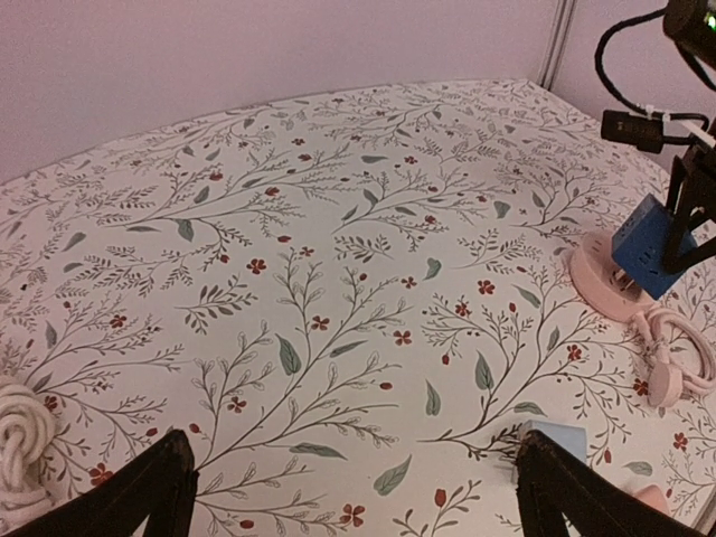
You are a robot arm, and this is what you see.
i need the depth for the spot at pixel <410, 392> Roughly 24.9 centimetres
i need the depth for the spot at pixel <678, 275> Roughly 23.4 centimetres
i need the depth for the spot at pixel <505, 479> Roughly 20.7 centimetres
